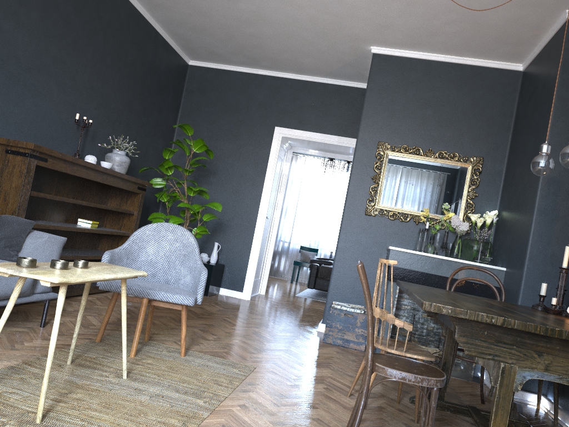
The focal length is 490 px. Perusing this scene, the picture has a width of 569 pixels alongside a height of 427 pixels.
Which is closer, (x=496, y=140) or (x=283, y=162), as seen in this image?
(x=496, y=140)

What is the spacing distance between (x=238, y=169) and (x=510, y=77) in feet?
11.0

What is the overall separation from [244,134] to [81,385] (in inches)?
184

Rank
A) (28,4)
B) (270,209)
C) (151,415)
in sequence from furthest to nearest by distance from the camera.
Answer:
(270,209)
(28,4)
(151,415)

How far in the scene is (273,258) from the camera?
36.1ft

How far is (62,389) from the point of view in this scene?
2197mm

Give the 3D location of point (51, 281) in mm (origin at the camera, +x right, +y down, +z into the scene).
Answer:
(-855, 221, 1812)

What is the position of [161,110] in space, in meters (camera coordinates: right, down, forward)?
(-1.54, -1.38, 6.18)

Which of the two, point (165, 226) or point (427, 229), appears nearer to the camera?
point (165, 226)

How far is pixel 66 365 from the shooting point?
253 cm

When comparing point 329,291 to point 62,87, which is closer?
point 62,87

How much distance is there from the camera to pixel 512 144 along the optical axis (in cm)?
481

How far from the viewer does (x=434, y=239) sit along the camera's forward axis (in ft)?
15.5

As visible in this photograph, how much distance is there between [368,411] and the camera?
2744 mm

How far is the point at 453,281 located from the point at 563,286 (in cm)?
142

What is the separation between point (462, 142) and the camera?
16.3ft

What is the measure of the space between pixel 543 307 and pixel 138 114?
4556 millimetres

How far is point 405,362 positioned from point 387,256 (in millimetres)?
2594

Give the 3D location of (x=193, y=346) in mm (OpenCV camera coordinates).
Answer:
(-633, 869, 3436)

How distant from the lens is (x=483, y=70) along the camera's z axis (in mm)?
4974

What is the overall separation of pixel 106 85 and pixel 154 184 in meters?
1.16

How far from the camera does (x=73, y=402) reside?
2081mm

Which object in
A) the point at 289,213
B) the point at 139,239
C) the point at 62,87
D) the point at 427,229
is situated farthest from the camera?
the point at 289,213
